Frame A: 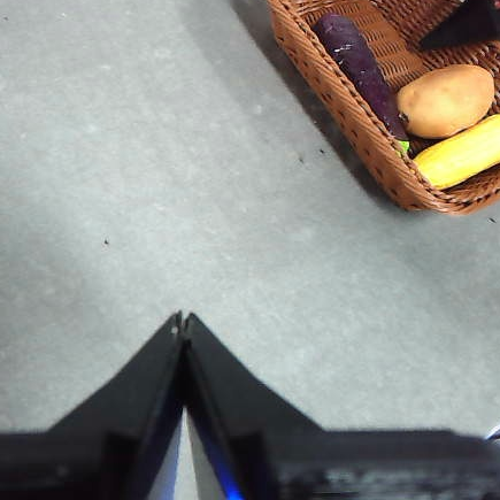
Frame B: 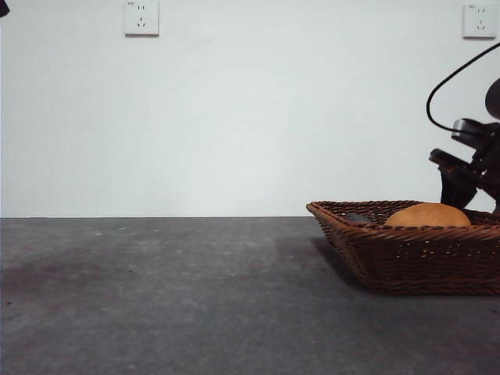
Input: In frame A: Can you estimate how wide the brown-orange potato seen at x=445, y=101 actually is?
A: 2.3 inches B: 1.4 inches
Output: A
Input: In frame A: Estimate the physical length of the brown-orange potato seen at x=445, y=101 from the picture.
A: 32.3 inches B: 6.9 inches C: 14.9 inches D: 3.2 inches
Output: D
